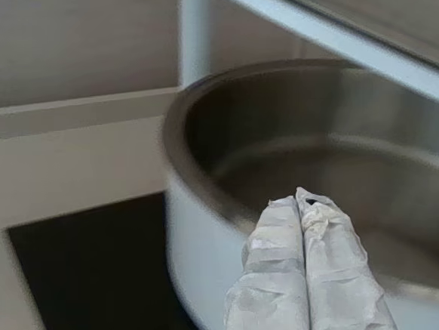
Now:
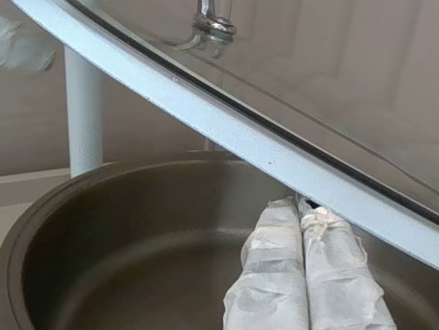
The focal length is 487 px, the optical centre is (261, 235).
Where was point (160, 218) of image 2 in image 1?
[273, 121]
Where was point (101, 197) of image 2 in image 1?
[227, 96]
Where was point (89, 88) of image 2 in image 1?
[202, 4]
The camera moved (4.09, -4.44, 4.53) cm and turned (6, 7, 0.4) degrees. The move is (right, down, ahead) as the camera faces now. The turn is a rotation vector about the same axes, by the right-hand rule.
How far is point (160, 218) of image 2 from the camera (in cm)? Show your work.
Match in image 1: (273, 121)
Lens distortion: small
Without the rotation = (273, 121) rotated by (-6, -7, -0.4) degrees = (213, 173)
Parallax in x = 213 − 160 = 53 px
Pixels from centre = 213 − 261 = -48 px
Depth = (focal length × move right − pixels from centre × move ahead) ÷ parallax = (487 × 4.09 − (-48) × 4.53) ÷ 53 = (1991.83 − (-217.44)) ÷ 53 = 2209.27 ÷ 53 = 41.7 cm
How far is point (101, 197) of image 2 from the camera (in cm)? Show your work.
Match in image 1: (227, 96)
Lens distortion: small
Without the rotation = (227, 96) rotated by (-6, -7, -0.4) degrees = (167, 148)
Parallax in x = 167 − 101 = 66 px
Pixels from centre = 167 − 261 = -94 px
Depth = (focal length × move right − pixels from centre × move ahead) ÷ parallax = (487 × 4.09 − (-94) × 4.53) ÷ 66 = (1991.83 − (-425.82)) ÷ 66 = 2417.65 ÷ 66 = 36.6 cm
